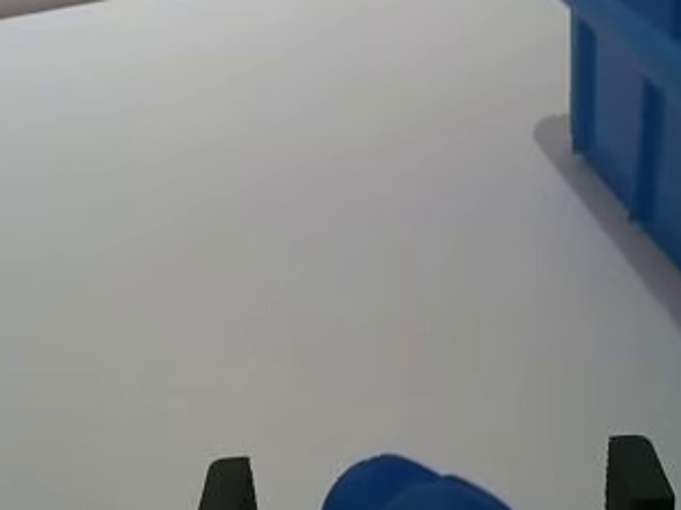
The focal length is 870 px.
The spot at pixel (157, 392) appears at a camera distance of 246 mm.
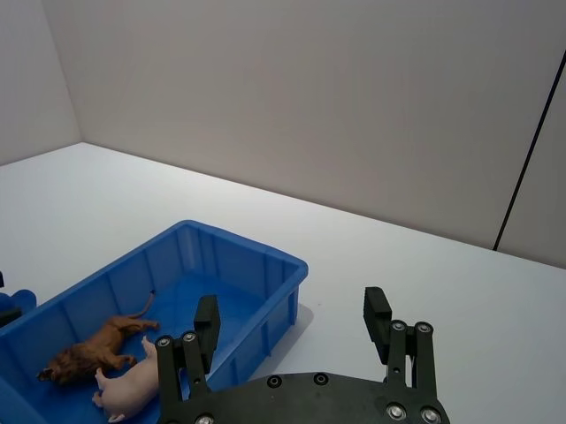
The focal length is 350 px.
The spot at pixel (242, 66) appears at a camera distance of 577 mm.
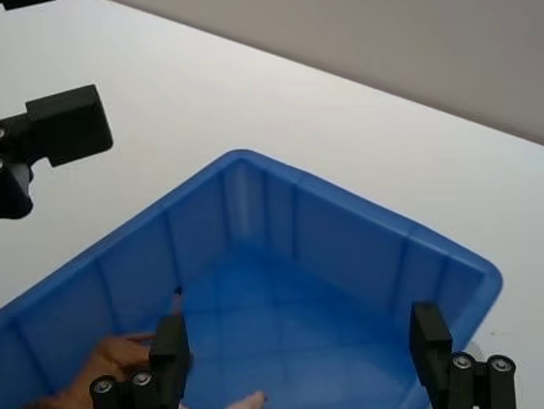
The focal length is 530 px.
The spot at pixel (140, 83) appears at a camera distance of 558 mm.
